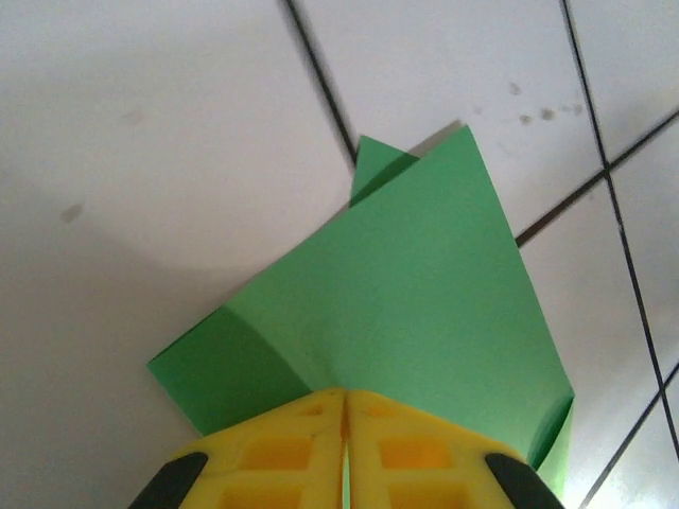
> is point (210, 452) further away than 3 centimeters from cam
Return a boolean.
true
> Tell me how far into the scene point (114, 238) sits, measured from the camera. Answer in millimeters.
72 millimeters
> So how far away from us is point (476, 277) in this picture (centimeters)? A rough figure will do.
12 centimeters
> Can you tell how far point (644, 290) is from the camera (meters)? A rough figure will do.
0.17 meters
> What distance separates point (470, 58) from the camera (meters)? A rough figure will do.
0.11 meters
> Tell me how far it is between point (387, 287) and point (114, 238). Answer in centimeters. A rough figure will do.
6 centimeters
